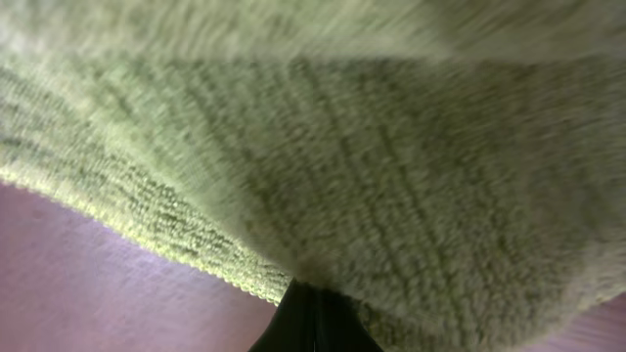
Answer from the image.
Input: What depth would a depth sensor at the camera report for the point at (360, 223)?
Output: Roughly 3.3in
Input: For the point at (261, 268) and the point at (248, 69), which is farther from the camera?
Output: The point at (261, 268)
Input: Checking: how far is the point at (21, 90) from my camera right now?
Output: Roughly 2.8in
